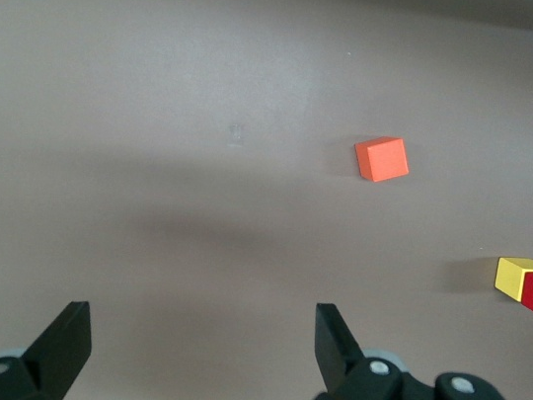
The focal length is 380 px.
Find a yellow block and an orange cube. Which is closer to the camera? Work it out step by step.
Yellow block: at (511, 269), depth ~ 56.1 cm
Orange cube: at (381, 157), depth ~ 51.0 cm
Comparison: 51.0 < 56.1
Closer to the camera: orange cube
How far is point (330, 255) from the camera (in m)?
0.575
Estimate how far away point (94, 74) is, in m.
0.533
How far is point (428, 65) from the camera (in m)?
0.543
